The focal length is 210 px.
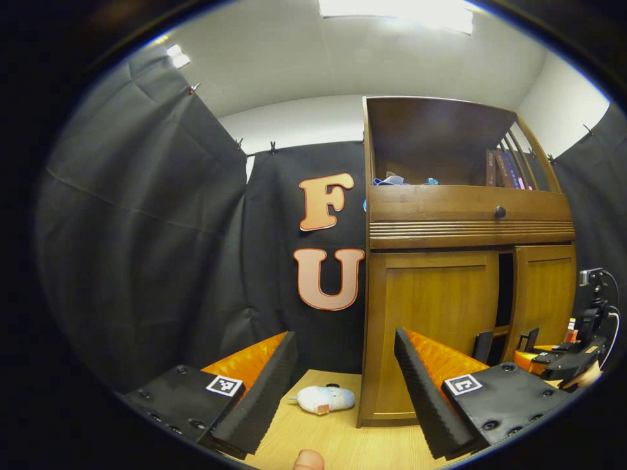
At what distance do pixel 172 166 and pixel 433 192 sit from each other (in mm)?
870

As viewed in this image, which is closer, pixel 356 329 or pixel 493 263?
pixel 493 263

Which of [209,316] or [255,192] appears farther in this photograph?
[255,192]

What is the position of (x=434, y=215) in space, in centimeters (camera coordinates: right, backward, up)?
(23.8, -36.4, 4.5)

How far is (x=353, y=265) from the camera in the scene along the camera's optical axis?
0.857 meters

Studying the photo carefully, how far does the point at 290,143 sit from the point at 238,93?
5.231ft

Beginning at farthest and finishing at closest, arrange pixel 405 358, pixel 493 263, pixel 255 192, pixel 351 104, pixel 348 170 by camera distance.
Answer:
pixel 351 104, pixel 255 192, pixel 348 170, pixel 493 263, pixel 405 358

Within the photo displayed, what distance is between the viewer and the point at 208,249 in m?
0.844

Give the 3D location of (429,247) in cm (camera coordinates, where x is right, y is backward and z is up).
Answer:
(22.0, -35.4, -2.6)

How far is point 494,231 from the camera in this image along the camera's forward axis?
0.310 meters

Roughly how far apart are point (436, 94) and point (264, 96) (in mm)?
2047

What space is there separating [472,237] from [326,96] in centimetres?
250.7

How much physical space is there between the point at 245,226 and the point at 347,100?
1939 mm

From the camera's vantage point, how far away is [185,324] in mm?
620

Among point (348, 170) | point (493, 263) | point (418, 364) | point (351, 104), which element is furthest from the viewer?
point (351, 104)

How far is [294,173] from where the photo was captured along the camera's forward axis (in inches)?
44.51

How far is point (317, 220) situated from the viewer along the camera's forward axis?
981 millimetres

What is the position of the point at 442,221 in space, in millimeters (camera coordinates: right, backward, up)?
(253, -355, 31)

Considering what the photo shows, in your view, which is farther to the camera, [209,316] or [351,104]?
[351,104]

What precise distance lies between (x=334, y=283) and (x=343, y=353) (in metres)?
0.406

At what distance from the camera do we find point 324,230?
3.156ft

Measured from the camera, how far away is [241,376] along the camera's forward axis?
0.080 meters

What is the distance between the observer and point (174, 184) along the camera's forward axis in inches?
25.98
